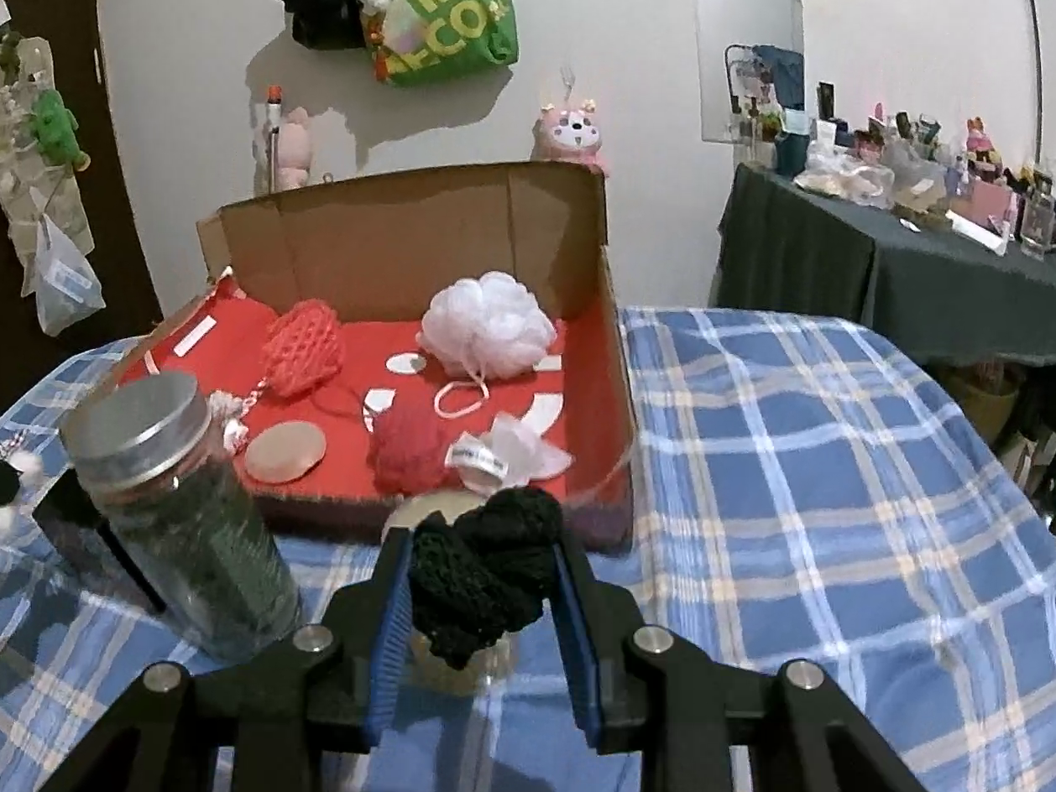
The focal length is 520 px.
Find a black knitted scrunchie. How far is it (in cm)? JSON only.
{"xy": [480, 574], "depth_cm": 10.7}
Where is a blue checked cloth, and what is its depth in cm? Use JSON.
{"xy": [825, 510], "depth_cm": 23.1}
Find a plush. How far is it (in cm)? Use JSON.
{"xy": [564, 135], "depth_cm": 102.8}
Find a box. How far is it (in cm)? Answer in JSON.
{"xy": [373, 245], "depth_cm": 42.5}
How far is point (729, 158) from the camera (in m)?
1.066
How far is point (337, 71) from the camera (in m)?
1.061
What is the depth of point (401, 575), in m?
0.098
